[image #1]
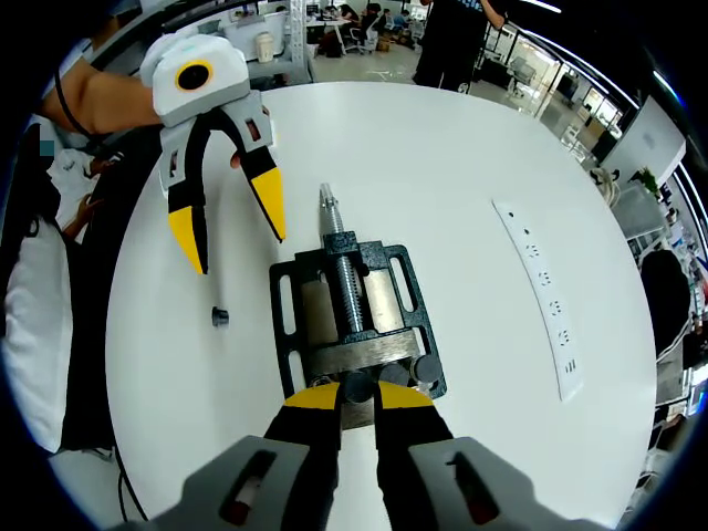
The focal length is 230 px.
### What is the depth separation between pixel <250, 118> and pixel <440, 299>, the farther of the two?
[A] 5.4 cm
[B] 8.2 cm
[B]

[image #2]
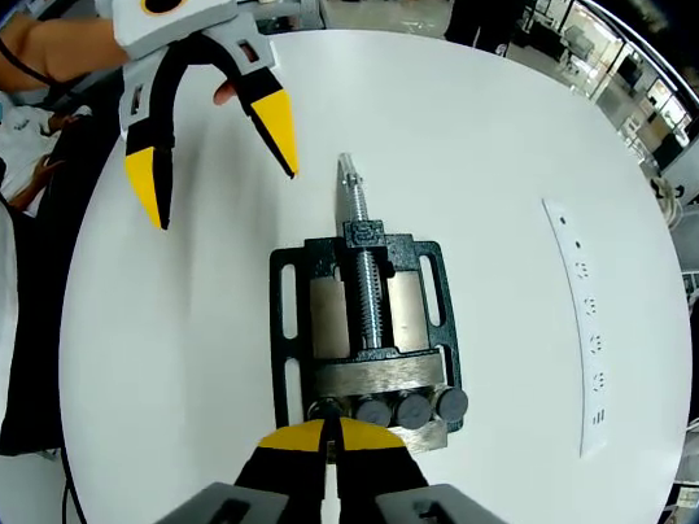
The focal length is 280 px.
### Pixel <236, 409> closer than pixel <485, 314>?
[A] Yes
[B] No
[A]

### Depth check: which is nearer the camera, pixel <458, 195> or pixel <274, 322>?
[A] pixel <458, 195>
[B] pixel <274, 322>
[B]

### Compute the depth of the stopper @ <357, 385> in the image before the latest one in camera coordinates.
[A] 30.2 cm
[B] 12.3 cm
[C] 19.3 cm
[B]

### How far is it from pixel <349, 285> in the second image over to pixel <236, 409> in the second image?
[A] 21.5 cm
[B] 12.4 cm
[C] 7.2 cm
[B]

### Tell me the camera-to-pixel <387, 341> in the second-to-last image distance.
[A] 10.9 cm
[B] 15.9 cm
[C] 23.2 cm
[B]

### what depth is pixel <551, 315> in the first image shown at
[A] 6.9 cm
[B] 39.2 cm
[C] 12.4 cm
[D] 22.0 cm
[D]

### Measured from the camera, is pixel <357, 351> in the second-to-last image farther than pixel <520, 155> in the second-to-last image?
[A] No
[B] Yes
[A]

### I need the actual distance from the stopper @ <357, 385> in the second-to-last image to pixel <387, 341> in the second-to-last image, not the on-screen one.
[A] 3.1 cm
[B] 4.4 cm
[B]

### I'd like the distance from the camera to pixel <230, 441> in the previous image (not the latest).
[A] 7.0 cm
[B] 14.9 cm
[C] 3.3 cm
[B]

